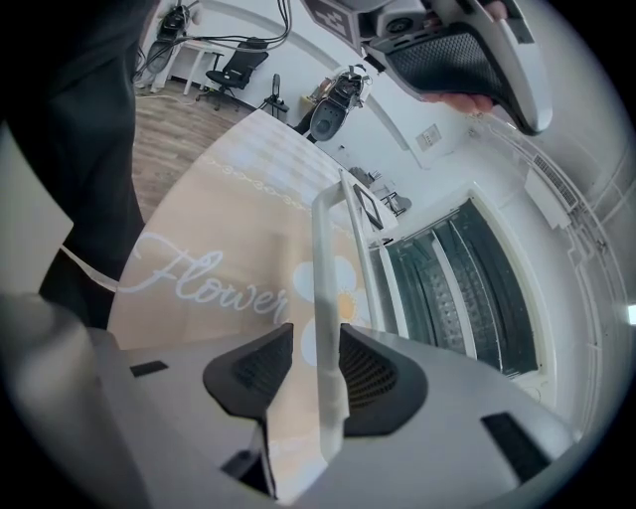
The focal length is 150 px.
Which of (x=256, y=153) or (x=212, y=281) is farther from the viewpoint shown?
(x=256, y=153)

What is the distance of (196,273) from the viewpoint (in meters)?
0.109

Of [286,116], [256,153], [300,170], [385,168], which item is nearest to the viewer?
[256,153]

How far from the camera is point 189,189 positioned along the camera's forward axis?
13.0cm

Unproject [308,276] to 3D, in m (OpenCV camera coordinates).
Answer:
(-0.013, 0.030, 0.194)

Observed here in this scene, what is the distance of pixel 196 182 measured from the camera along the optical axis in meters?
0.139

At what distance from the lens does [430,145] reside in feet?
7.899

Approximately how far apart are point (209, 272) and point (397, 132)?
3677mm

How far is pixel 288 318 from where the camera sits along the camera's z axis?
15.0 centimetres

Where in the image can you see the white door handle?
(323,259)

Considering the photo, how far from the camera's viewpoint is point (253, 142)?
245mm

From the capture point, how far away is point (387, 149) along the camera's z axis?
2.665 metres

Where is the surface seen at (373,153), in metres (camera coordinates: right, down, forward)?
(1.157, -2.131, 2.763)

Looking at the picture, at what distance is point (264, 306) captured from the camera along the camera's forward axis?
0.458ft

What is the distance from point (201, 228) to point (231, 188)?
0.242 ft

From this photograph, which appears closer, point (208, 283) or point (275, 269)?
point (208, 283)

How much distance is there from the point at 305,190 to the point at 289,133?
257mm

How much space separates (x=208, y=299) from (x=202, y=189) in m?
0.126
